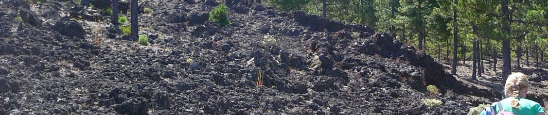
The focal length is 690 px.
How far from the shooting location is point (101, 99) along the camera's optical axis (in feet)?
42.2

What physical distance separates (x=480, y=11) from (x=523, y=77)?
58.1ft

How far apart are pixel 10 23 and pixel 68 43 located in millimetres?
1989

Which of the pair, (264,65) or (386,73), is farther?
(386,73)

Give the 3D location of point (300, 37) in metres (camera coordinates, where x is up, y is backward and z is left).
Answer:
(0.74, -25.71, -1.00)

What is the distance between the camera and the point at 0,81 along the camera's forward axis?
40.8 ft

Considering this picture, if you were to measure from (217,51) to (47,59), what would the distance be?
226 inches

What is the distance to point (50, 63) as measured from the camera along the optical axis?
50.8ft

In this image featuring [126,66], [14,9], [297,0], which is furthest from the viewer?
[297,0]

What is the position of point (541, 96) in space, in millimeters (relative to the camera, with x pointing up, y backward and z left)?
(-1781, -30885, -12112)

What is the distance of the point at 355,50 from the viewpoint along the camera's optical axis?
2577cm

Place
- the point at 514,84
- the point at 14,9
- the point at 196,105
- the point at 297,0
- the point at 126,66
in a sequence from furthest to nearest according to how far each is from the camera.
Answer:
the point at 297,0 → the point at 14,9 → the point at 126,66 → the point at 196,105 → the point at 514,84

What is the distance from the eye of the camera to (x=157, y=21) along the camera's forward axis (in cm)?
2546

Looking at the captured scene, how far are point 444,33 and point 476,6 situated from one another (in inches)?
422

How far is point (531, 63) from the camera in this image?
2239 inches

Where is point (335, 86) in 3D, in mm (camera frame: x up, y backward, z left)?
(-813, -19069, -1707)

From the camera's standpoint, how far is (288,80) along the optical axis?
1838 centimetres

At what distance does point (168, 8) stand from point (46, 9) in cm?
696

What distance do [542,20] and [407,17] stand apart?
47.6 feet

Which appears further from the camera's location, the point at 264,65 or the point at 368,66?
the point at 368,66

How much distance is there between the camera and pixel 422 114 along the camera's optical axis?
17383 mm

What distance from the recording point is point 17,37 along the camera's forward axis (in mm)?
17028

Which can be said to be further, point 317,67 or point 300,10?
point 300,10
